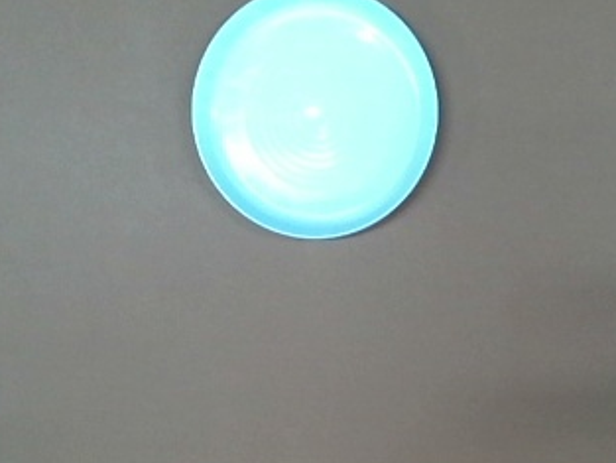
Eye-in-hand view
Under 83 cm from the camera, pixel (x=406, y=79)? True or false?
true
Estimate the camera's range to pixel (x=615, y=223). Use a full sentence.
The distance from the camera to pixel (x=615, y=223) is 57.3 cm.
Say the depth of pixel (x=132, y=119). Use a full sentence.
The distance from the camera to pixel (x=132, y=119) is 62.8 cm.
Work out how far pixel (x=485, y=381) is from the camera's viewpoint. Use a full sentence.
The range from the camera to pixel (x=485, y=381) is 59.1 cm.
